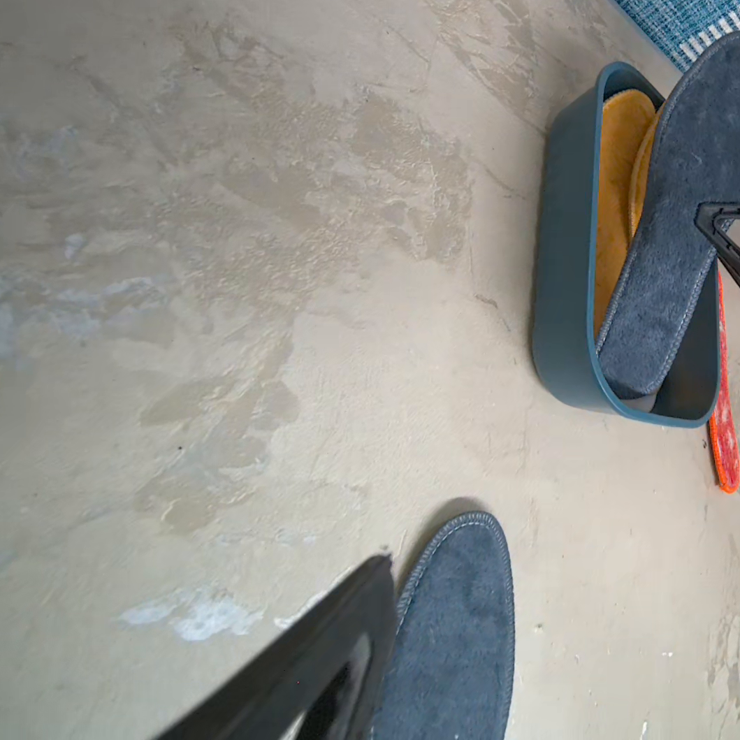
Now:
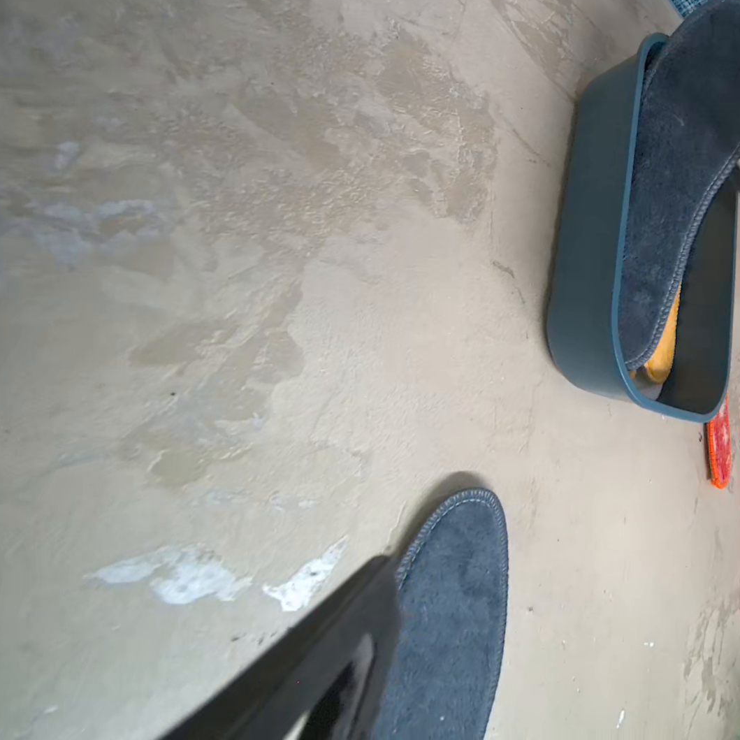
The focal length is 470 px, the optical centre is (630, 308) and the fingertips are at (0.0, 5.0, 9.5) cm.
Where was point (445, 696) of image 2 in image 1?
[458, 715]
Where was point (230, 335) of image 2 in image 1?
[229, 390]
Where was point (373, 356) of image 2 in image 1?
[365, 395]
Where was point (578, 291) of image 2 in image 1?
[558, 315]
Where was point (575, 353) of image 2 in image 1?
[561, 374]
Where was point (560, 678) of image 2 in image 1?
[575, 693]
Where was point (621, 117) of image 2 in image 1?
[586, 145]
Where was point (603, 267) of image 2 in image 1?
[577, 289]
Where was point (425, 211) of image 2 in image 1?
[405, 256]
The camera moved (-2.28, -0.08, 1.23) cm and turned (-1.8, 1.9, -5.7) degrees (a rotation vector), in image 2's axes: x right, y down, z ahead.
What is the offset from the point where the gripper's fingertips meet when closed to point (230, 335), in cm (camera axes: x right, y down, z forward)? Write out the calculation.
Same point in image 1: (229, 390)
Lens distortion: small
Corrected for the turn = (229, 390) rotated by (1.8, -1.9, 5.7) degrees = (197, 335)
Parallax in x = 197 − 230 = -33 px
Pixels from centre = 197 − 630 = -433 px
Depth = (focal length × move right − pixels from centre × move ahead) / parallax = (470 × (-2.28) − (-433) × 1.23) / (-33) = (-1071.6 − (-532.59)) / (-33) = -539.01 / (-33) = 16.3 cm
Right of the camera = (x − centre x) × depth / focal length = (230 − 630) × 16.3 / 470 = -13.9 cm
Down from the camera = (y − centre y) × depth / focal length = (335 − 308) × 16.3 / 470 = 0.9 cm
Offset = (right, down, depth) − fingertips = (-13.9, 0.9, 16.3) − (0.0, 5.0, 9.5) = (-13.9, -4.1, 6.8) cm
Is that point where the fingertips would close? no
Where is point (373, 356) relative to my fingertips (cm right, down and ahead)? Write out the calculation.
Same point in image 1: (365, 395)
Lens distortion: small
Corrected for the turn = (365, 395) rotated by (1.8, -1.9, 5.7) degrees = (339, 354)
Parallax in x = 339 − 373 = -34 px
Pixels from centre = 339 − 630 = -291 px
Depth = (focal length × move right − pixels from centre × move ahead) / parallax = (470 × (-2.28) − (-291) × 1.23) / (-34) = (-1071.6 − (-357.93)) / (-34) = -713.67 / (-34) = 21.0 cm
Right of the camera = (x − centre x) × depth / focal length = (373 − 630) × 21.0 / 470 = -11.5 cm
Down from the camera = (y − centre y) × depth / focal length = (356 − 308) × 21.0 / 470 = 2.1 cm
Offset = (right, down, depth) − fingertips = (-11.5, 2.1, 21.0) − (0.0, 5.0, 9.5) = (-11.5, -2.9, 11.5) cm
Is that point where the fingertips would close? no
